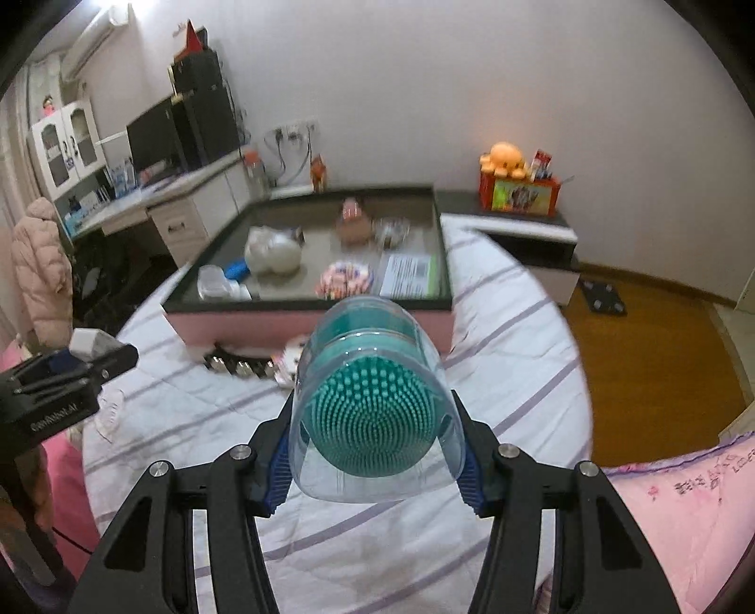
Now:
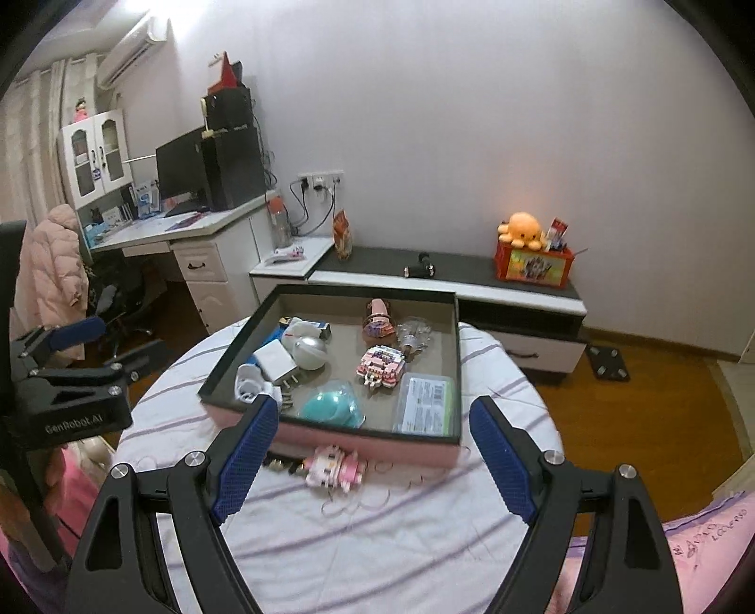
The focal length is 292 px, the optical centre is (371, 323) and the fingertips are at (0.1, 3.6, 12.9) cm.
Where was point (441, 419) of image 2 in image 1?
[425, 288]
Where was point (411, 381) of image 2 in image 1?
[390, 259]
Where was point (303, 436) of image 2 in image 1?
[270, 327]
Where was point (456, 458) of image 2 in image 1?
[451, 341]
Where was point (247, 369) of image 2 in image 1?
[210, 272]
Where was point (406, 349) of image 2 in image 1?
[385, 241]
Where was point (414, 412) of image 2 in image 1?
[393, 284]
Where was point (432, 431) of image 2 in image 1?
[415, 296]
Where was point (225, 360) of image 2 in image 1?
[190, 273]
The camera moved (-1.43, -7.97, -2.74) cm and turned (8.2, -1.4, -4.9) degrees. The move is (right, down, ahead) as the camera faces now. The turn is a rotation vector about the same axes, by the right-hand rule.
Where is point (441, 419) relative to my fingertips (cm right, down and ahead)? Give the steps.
In image 1: (425, 288)
Lens distortion: too large to triangulate
Depth ≈ 26.4 cm
Right of the camera ≈ 6.7 cm
Down from the camera ≈ 9.2 cm
From the fingertips = (right, down, depth) - fingertips = (6.7, 9.2, 26.4) - (0.1, 3.6, 12.9) = (6.6, 5.6, 13.5) cm
Is that point where the fingertips would close? no
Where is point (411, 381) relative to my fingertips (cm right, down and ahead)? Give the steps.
In image 1: (390, 259)
Lens distortion: small
Without the rotation = (390, 259) rotated by (-8.2, 1.4, 4.9) degrees = (400, 304)
Parallax in y = 304 - 381 = -77 px
Pixels from centre = 304 - 323 = -19 px
Depth = (focal length · move down - pixels from centre · move ahead) / parallax = (292 · (-7.97) - (-19) · (-2.74)) / (-77) = (-2327.24 - 52.06) / (-77) = -2379.3 / (-77) = 30.9 cm
Right of the camera ≈ 4.3 cm
Down from the camera ≈ 6.3 cm
From the fingertips = (right, down, depth) - fingertips = (4.3, 6.3, 30.9) - (0.1, 3.6, 12.9) = (4.2, 2.7, 18.0) cm
Is that point where the fingertips would close? no
